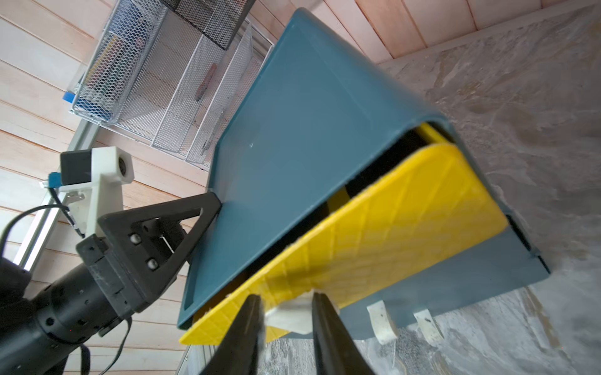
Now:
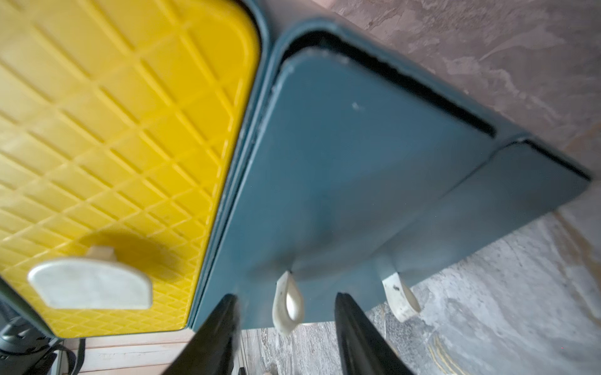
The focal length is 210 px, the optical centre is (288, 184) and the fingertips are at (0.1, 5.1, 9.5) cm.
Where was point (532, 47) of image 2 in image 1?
[517, 180]
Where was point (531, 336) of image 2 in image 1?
[504, 357]
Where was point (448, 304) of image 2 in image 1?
[449, 332]
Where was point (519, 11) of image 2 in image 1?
[511, 154]
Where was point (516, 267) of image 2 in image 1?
[499, 312]
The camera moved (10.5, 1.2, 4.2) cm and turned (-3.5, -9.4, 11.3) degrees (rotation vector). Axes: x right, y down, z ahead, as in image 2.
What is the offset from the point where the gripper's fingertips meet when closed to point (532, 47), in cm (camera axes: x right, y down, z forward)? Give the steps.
Match in image 1: (517, 180)
Lens distortion: small
With the camera's turn undone = (517, 180) rotated by (3.5, 9.4, -11.3) degrees = (605, 105)
Parallax in x = 605 − 532 = 73 px
Pixels from centre = 605 − 288 = 317 px
Depth = (focal length × move right − pixels from centre × move ahead) ÷ parallax = (210 × 10.5 − 317 × 4.2) ÷ 73 = (2205 − 1331.4) ÷ 73 = 873.6 ÷ 73 = 12.0 cm
Right of the camera ≈ 14.0 cm
Down from the camera ≈ -7.4 cm
Offset = (right, down, depth) − fingertips = (14.0, -7.4, 12.0) − (0.1, 5.1, 9.5) = (13.9, -12.5, 2.5) cm
Between the fingers? no
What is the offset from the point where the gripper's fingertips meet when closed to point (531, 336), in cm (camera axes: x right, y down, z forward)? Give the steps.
Match in image 1: (504, 357)
Lens distortion: small
With the camera's turn undone = (504, 357) rotated by (3.5, 9.4, -11.3) degrees = (614, 316)
Parallax in x = 614 − 531 = 83 px
Pixels from centre = 614 − 288 = 326 px
Depth = (focal length × move right − pixels from centre × move ahead) ÷ parallax = (210 × 10.5 − 326 × 4.2) ÷ 83 = (2205 − 1369.2) ÷ 83 = 835.8 ÷ 83 = 10.1 cm
Right of the camera ≈ 11.7 cm
Down from the camera ≈ 6.9 cm
Offset = (right, down, depth) − fingertips = (11.7, 6.9, 10.1) − (0.1, 5.1, 9.5) = (11.6, 1.8, 0.6) cm
Between the fingers? no
